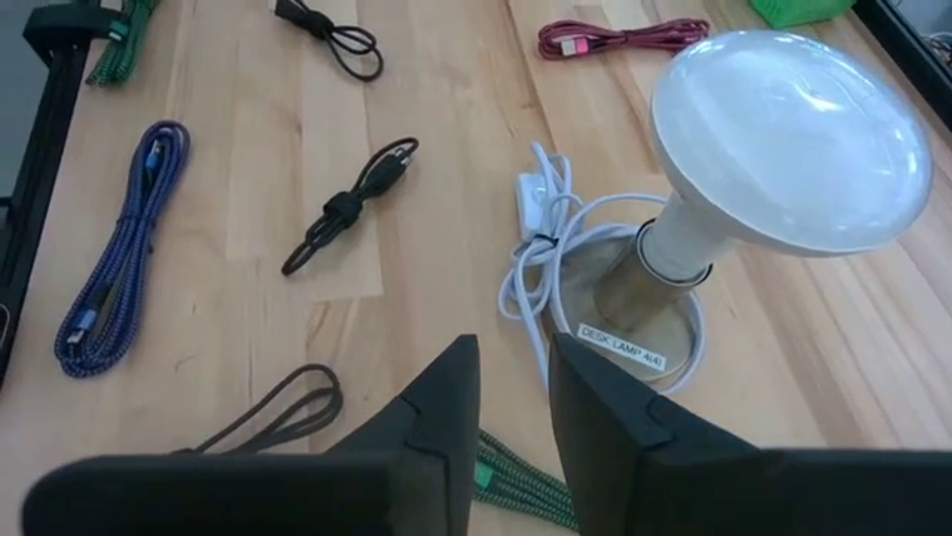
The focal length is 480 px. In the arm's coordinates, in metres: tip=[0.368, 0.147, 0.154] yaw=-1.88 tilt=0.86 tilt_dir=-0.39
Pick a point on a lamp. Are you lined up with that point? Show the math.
Lamp: pixel (774, 134)
Where the gripper would land, going straight down: (459, 457)
Error right in the picture ~ 0.086 m
Error up in the picture ~ 0.077 m
Picture right, in the arm's axes = (cos(yaw), sin(yaw)) = (cos(-1.88), sin(-1.88)) = (-0.304, -0.953)
Picture up, in the arm's axes = (-sin(yaw), cos(yaw)) = (0.953, -0.304)
Move = error right * picture right + error up * picture up = 0.086 * (-0.304, -0.953) + 0.077 * (0.953, -0.304) = (0.047, -0.105) m
New position = tip + move = (0.368, 0.147) + (0.047, -0.105) = (0.415, 0.042) m
Length of the move = sqrt(0.047**2 + (-0.105)**2) = 0.115 m
Lined up (within 0.02 m)? 0.115 >= 0.02, so no
